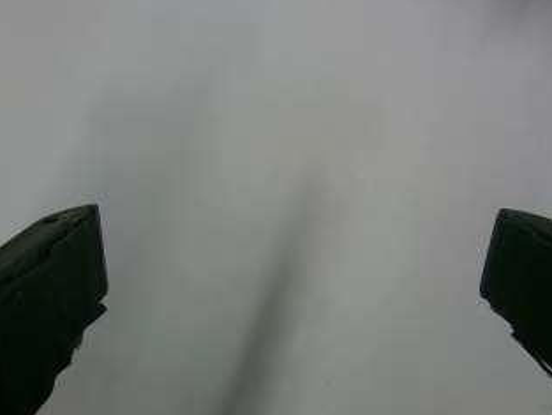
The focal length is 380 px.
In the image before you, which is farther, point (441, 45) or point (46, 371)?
point (441, 45)

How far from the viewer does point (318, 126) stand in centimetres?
20.5

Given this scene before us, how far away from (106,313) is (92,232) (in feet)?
0.36

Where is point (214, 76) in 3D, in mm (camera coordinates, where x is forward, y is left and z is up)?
(206, 34, 71)

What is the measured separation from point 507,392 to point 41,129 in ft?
0.86

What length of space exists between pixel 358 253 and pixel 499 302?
10.5 cm

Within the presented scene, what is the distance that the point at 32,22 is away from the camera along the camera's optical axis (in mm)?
203

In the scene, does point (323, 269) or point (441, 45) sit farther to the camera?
point (441, 45)

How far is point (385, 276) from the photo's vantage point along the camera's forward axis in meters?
0.19

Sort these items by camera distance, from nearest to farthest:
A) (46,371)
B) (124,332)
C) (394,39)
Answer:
1. (46,371)
2. (124,332)
3. (394,39)

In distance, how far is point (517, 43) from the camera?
0.752ft

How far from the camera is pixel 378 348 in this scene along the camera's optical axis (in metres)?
0.18

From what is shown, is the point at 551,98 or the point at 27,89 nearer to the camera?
the point at 27,89

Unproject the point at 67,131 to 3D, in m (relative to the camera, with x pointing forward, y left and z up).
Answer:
(0.191, 0.107, 0.039)

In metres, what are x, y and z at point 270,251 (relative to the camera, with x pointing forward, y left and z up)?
(0.188, 0.003, -0.022)

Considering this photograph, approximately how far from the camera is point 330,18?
0.22 metres

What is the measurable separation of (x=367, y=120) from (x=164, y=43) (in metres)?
0.12

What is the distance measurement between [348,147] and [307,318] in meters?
0.09

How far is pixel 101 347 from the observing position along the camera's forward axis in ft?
0.56

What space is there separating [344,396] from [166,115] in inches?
6.42

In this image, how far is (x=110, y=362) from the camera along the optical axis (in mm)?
169

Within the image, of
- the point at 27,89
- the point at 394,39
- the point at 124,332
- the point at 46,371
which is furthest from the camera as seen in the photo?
the point at 394,39

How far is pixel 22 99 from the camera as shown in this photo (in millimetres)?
193
